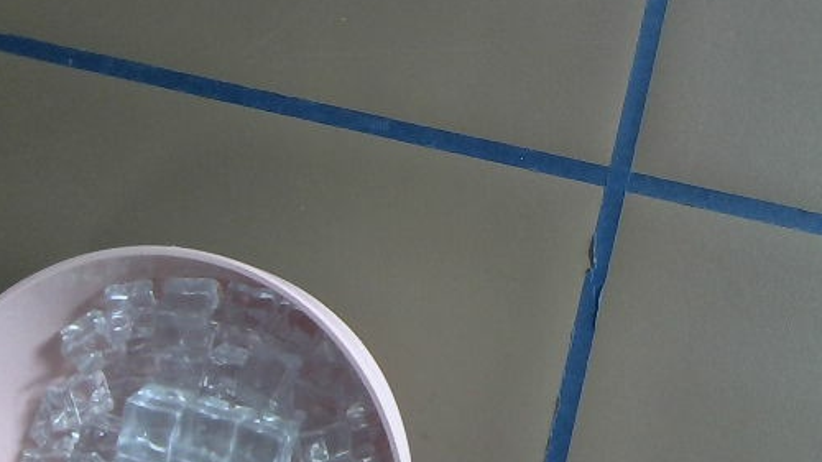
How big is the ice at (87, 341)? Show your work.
Physical size: about 2.3 cm
Endpoints: (76, 319), (100, 366)
Size in pixels = sqrt((100 - 76)^2 + (366 - 319)^2) = 53 px
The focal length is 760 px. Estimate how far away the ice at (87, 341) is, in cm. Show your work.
Depth = focal length * physical size / size in pixels = 760 * 2.3 / 53 = 33.0 cm
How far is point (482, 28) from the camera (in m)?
0.382
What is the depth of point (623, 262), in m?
0.365
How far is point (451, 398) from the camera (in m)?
0.364
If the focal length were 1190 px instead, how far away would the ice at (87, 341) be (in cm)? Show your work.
Depth = focal length * physical size / size in pixels = 1190 * 2.3 / 53 = 51.6 cm
